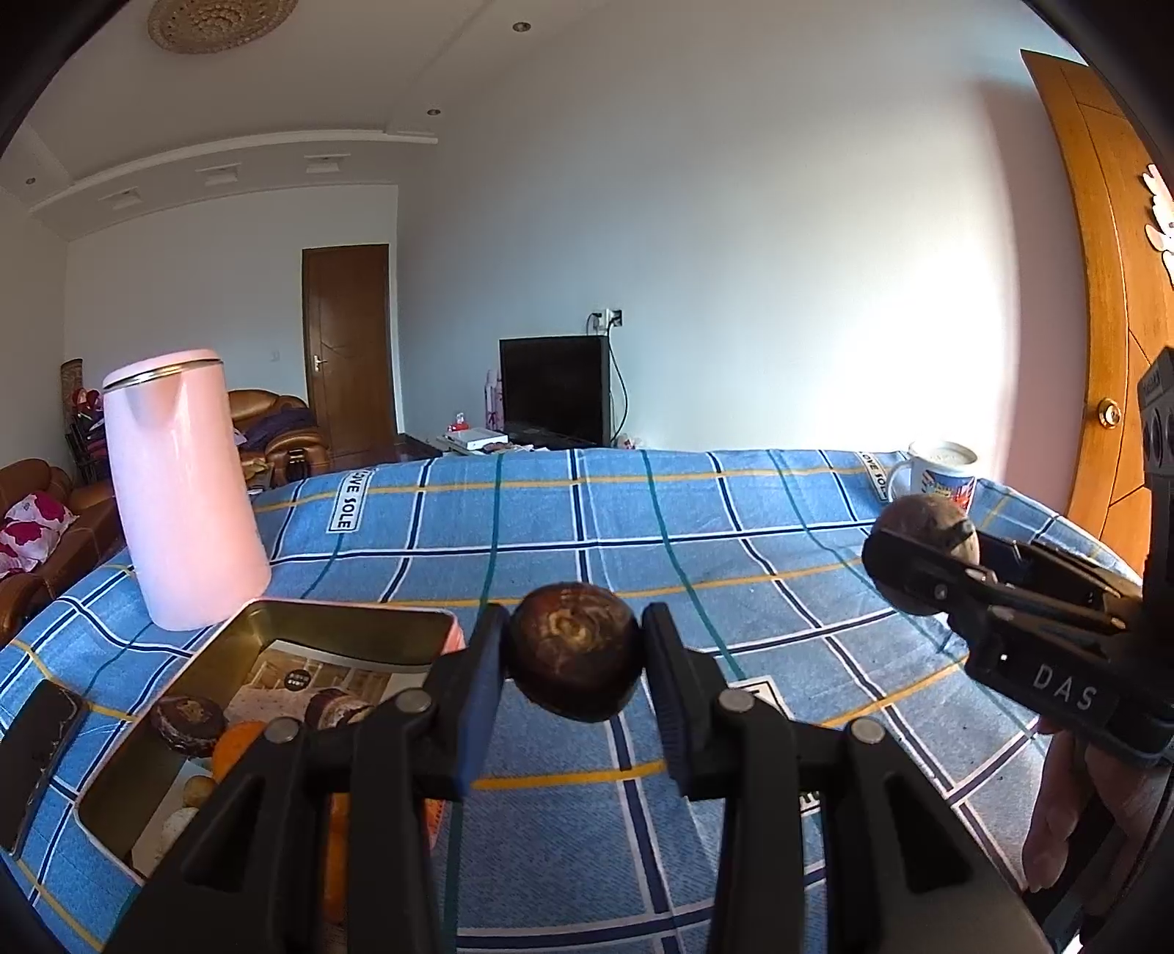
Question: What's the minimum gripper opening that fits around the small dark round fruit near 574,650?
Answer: 0.035 m wide.

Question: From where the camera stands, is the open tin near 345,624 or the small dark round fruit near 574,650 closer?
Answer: The small dark round fruit.

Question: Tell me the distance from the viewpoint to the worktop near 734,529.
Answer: About 0.422 m.

